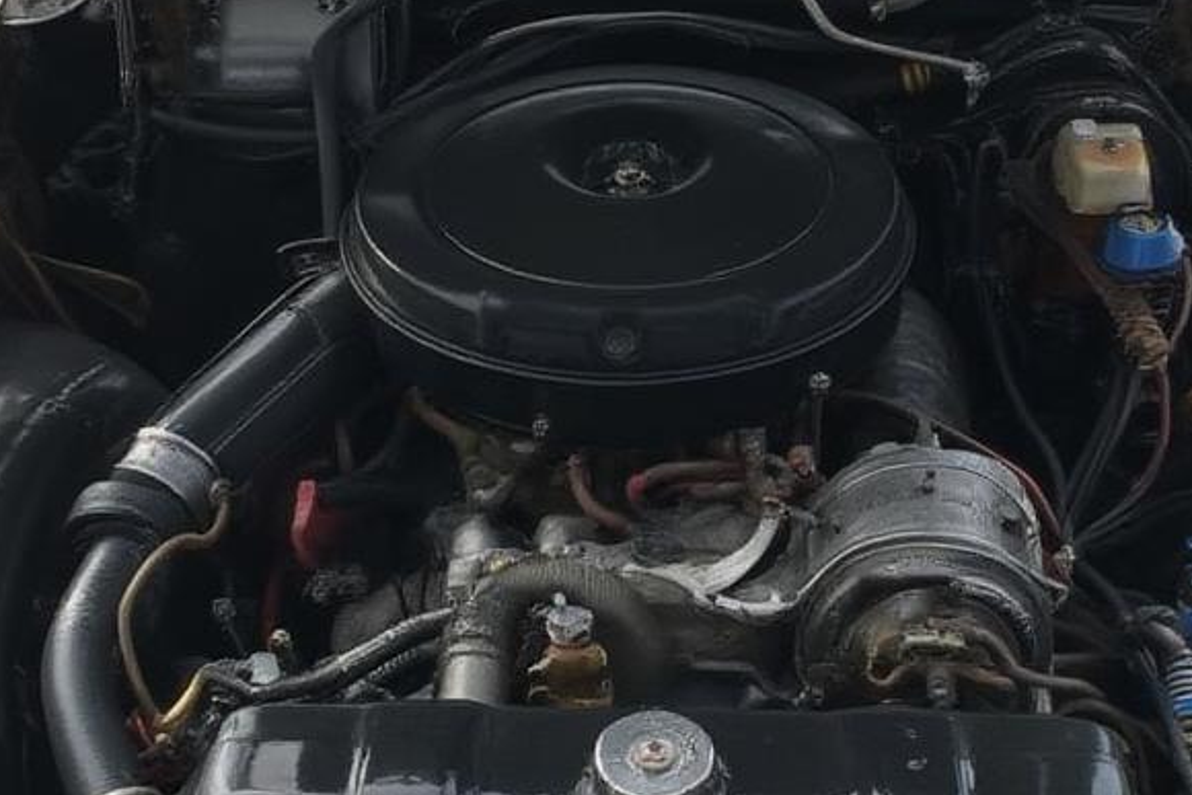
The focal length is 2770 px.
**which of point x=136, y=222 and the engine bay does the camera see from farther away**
Looks like point x=136, y=222.

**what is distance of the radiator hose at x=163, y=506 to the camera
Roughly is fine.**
The depth is 1.8 metres.

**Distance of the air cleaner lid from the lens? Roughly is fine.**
Depth: 1.8 metres.

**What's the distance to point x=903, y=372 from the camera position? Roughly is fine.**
1.9 metres from the camera.

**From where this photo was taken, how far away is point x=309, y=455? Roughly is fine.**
That's 1.9 metres.

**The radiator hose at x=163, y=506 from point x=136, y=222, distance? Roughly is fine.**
Around 0.4 metres, point to point.

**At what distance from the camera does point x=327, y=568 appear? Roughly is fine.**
About 1.9 metres.

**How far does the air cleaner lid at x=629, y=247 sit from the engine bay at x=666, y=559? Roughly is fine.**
My estimate is 0.2 metres.

